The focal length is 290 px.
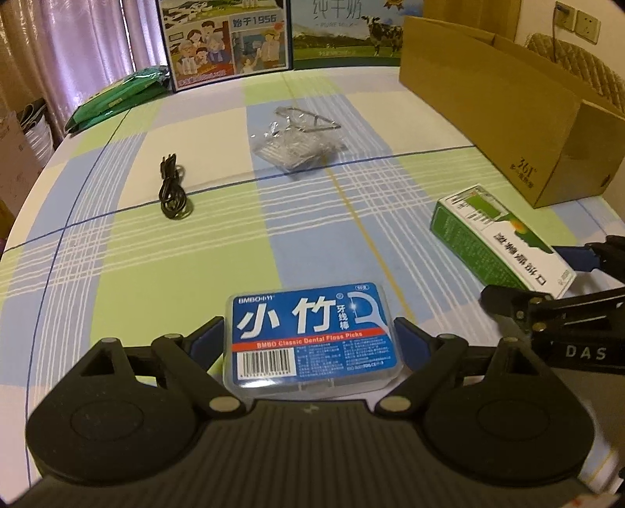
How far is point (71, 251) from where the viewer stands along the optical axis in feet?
0.677

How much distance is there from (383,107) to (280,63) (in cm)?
22.8

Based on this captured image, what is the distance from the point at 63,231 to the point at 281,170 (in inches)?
9.46

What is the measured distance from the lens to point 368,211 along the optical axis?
0.229m

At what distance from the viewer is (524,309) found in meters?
0.126

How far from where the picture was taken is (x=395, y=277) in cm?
18.8

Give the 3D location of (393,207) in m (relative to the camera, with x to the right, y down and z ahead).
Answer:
(0.068, -0.035, 0.232)

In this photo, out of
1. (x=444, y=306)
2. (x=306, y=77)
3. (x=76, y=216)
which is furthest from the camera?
(x=306, y=77)

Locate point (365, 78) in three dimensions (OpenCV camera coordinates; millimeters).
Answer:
(94, -295, 435)

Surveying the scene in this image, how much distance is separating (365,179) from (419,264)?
100 mm

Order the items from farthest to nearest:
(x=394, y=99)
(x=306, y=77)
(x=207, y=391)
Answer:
(x=306, y=77)
(x=394, y=99)
(x=207, y=391)

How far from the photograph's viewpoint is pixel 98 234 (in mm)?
219

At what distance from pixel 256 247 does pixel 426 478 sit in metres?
0.186

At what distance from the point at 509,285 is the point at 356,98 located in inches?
13.09

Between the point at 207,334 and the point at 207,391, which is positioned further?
the point at 207,334

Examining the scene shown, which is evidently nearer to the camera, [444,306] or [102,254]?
[444,306]

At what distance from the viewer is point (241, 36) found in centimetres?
38.7

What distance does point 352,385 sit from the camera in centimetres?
11.7

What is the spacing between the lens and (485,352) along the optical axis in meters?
0.084

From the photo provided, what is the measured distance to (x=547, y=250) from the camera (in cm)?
15.6

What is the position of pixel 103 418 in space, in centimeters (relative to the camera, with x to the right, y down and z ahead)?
(-4.6, 3.8, 4.4)

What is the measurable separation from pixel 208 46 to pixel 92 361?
1.651 feet

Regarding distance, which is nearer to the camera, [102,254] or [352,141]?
[102,254]
